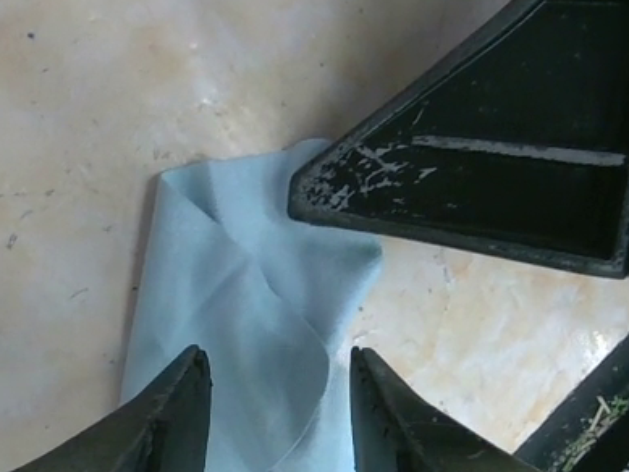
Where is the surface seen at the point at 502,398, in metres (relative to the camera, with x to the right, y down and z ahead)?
(0.063, 0.054, 0.211)

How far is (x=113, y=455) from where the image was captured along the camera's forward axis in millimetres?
82

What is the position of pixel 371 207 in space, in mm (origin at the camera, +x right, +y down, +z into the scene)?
(14, -7, 160)

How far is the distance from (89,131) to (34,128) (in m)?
0.013

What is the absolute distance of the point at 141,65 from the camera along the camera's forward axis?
15.8cm

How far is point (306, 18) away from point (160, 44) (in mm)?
42

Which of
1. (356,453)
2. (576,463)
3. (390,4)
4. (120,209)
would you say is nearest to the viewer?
(356,453)

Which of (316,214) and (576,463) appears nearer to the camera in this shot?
(316,214)

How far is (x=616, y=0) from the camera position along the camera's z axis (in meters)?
0.139

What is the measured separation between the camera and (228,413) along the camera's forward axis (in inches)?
6.56

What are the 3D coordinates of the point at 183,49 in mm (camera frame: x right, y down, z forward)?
(-34, -47, 163)

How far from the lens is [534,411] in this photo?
217mm

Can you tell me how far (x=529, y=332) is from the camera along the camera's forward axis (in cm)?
21.5

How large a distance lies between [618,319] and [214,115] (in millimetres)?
164

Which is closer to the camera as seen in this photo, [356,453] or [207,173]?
[356,453]

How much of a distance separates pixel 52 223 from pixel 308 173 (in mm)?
64

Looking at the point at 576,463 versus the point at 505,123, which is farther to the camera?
the point at 576,463

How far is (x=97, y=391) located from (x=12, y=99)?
0.241 feet

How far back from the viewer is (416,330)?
0.196 m

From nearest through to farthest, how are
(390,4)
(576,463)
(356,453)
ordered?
(356,453) → (390,4) → (576,463)

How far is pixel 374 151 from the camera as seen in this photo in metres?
0.158

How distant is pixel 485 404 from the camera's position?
8.20 inches

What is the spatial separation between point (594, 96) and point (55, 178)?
0.407 feet
